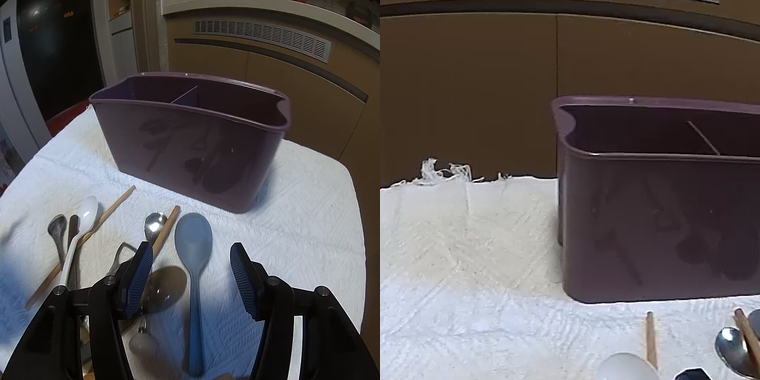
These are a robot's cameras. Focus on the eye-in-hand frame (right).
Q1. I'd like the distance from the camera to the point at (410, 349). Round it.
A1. 23 centimetres

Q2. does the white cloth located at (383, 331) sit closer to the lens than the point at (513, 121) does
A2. Yes

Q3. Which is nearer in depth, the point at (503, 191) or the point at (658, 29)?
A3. The point at (503, 191)

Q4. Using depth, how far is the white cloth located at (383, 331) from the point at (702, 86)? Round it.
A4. 68 centimetres

